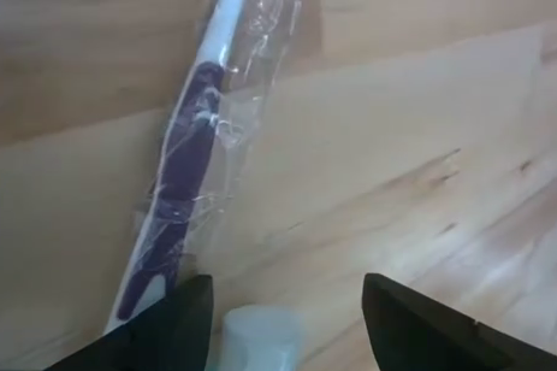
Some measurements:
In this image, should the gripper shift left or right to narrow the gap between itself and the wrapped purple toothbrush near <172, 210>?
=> left
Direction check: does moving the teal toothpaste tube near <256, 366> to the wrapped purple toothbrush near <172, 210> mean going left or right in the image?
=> left
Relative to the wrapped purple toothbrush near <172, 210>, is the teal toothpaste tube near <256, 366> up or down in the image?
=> down
